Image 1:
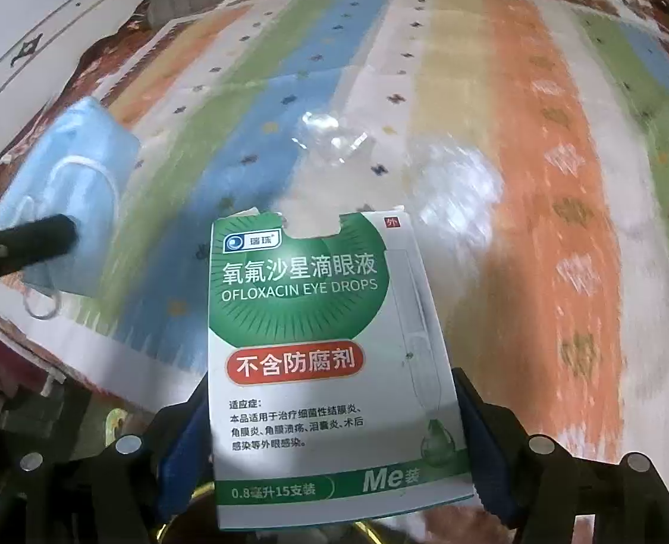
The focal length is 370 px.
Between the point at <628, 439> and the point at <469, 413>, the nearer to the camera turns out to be the point at <469, 413>.
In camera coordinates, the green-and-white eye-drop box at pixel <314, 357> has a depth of 9.8 cm.
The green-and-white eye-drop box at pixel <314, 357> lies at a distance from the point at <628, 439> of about 25.0 cm.
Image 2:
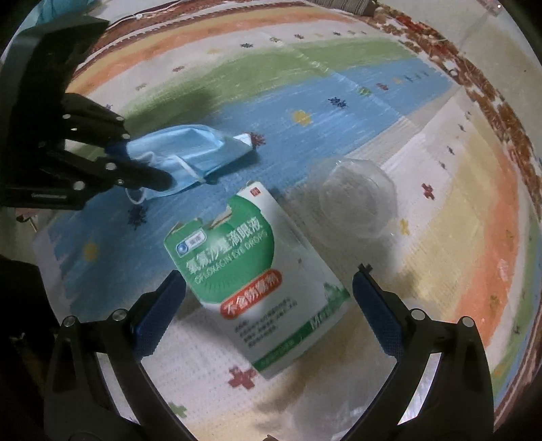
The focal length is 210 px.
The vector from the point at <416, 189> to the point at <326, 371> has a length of 17.9 cm.
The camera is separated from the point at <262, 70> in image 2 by 22.3 cm.
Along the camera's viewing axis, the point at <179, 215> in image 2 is 14.6 cm out.
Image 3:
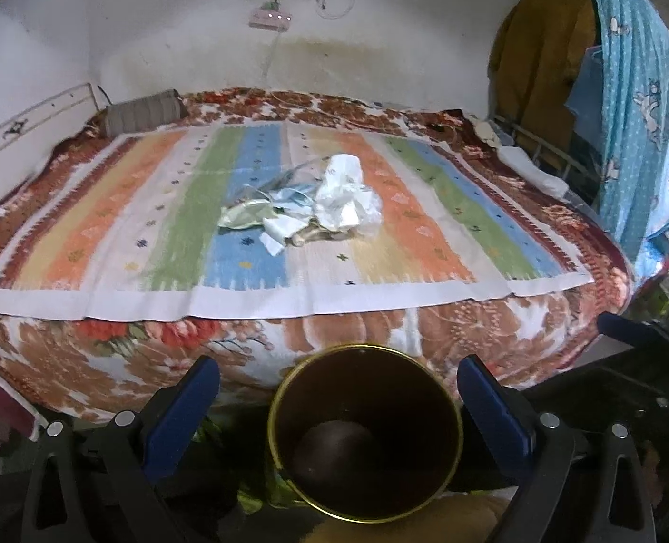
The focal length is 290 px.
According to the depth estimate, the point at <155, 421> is 6.3 cm from the camera.
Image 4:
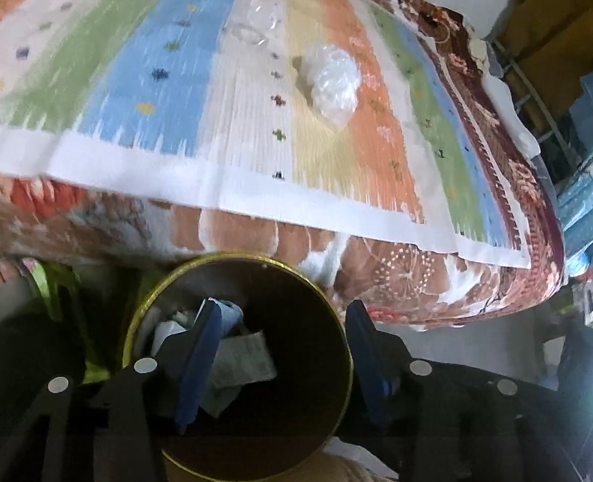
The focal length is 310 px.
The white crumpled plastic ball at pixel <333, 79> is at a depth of 34.1 cm.
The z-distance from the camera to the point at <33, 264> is 38.6 cm.
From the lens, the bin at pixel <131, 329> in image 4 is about 23.7 cm away.
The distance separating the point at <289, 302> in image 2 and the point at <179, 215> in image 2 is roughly 9.9 cm.
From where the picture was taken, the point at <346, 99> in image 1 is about 40.8 cm away.
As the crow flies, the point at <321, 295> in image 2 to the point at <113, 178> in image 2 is 14.6 cm.
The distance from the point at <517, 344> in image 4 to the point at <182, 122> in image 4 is 238.1 cm.
